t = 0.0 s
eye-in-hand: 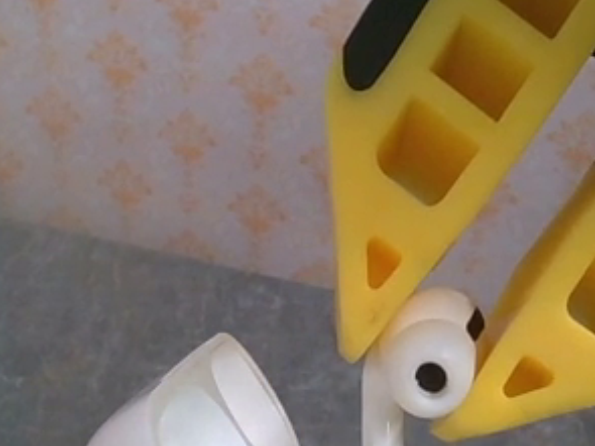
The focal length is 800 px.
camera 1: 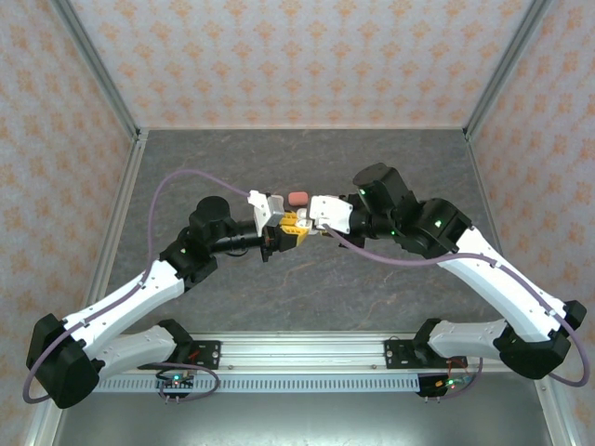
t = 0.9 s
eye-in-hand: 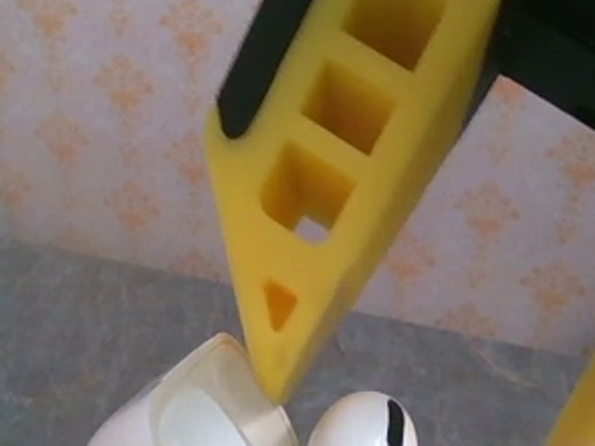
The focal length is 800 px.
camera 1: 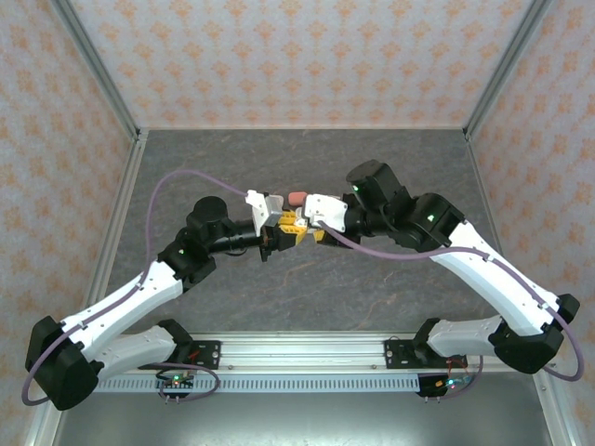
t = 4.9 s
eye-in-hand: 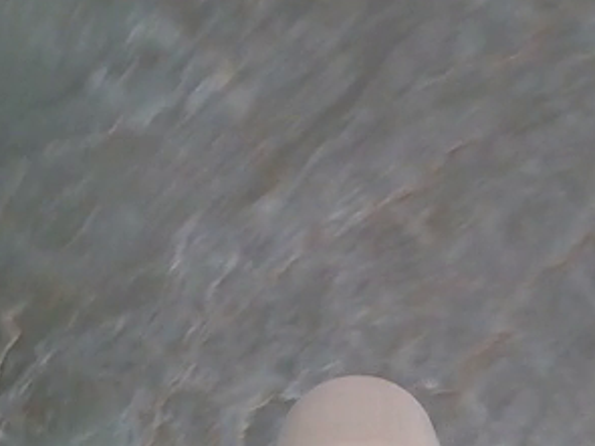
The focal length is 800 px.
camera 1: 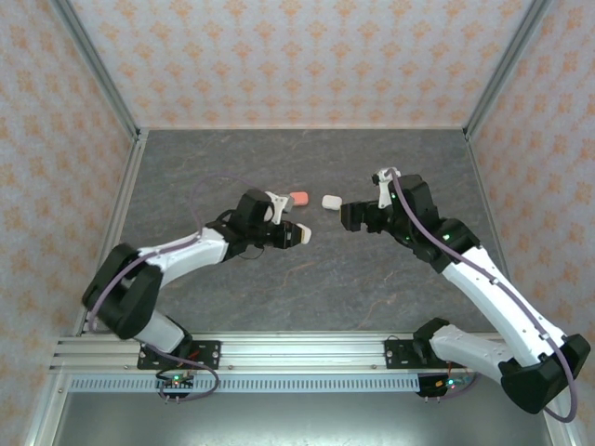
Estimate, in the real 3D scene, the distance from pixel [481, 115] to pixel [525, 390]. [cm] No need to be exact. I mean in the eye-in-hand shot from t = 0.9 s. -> 23 cm.
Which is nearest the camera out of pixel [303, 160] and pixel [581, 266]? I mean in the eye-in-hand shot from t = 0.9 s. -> Pixel [303, 160].
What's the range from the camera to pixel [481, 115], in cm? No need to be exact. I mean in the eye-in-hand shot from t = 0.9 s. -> 68 cm.
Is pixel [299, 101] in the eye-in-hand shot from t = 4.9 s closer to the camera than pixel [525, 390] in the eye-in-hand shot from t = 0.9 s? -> Yes.
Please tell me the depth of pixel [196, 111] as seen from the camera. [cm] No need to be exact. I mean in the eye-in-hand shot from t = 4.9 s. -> 21 cm.
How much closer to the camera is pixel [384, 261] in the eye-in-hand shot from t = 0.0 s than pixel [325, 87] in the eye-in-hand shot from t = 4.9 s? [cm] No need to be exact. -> 14 cm.
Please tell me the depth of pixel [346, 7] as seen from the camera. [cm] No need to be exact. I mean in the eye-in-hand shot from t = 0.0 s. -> 68 cm.
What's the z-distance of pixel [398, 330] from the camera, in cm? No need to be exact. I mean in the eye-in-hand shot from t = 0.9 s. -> 70 cm.
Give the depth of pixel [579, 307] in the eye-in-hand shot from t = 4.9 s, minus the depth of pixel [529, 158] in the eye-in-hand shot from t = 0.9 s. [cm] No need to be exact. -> -40 cm.
